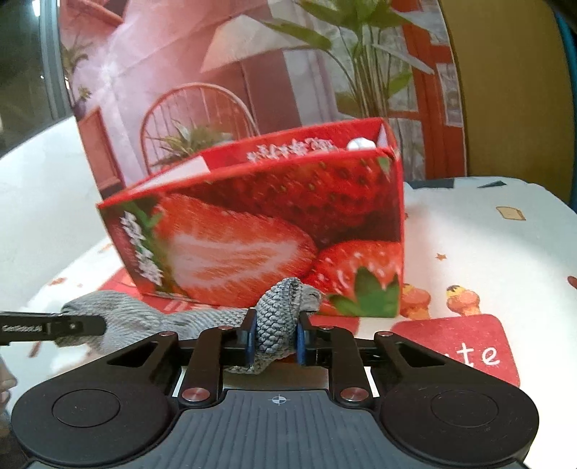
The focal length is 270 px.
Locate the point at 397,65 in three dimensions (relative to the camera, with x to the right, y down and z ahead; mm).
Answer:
(270, -414, 449)

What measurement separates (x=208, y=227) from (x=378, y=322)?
6.05 inches

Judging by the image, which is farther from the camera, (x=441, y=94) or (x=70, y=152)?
(x=70, y=152)

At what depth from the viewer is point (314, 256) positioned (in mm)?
189

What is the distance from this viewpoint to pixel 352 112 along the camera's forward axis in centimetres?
54.7

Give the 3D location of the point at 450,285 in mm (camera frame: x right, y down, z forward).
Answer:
(157, 30, 205)

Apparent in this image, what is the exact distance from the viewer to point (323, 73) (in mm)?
516

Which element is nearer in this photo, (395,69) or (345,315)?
(345,315)

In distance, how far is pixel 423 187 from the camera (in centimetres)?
42.2

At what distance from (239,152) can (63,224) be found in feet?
3.608

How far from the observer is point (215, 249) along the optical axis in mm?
219

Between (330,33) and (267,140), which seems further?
(330,33)

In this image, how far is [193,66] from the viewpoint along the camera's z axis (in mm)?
580

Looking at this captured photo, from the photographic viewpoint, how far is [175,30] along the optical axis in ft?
1.718

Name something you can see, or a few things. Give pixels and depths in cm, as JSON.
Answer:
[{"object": "cloth", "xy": [283, 299], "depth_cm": 12.7}, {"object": "box", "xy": [271, 216], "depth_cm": 18.3}]

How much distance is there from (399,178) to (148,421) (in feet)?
0.525

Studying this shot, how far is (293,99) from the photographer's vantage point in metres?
0.571

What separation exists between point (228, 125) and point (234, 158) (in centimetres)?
30.2
